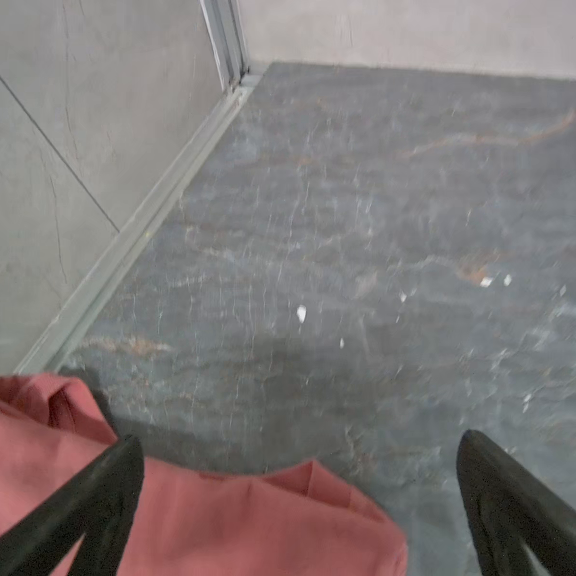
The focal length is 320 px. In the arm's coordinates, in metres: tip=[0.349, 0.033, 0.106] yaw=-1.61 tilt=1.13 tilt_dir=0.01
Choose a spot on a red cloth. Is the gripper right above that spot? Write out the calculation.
Red cloth: pixel (289, 521)
Where the gripper would land: (315, 493)
Offset right in the image: about -0.012 m
Offset up in the image: about -0.010 m
Image right, in the arm's axes = (cos(yaw), sin(yaw)) = (cos(-1.61), sin(-1.61)) = (-0.039, -0.999)
Image up, in the arm's axes = (-sin(yaw), cos(yaw)) = (0.999, -0.039)
Move = offset right * image right + offset up * image up = -0.012 * (-0.039, -0.999) + (-0.010) * (0.999, -0.039) = (-0.010, 0.012) m
Goal = tip + move = (0.349, 0.033) + (-0.010, 0.012) = (0.339, 0.045) m
Length of the move = sqrt((-0.010)^2 + 0.012^2) = 0.016 m
Lined up (within 0.02 m)? 0.016 < 0.02, so yes
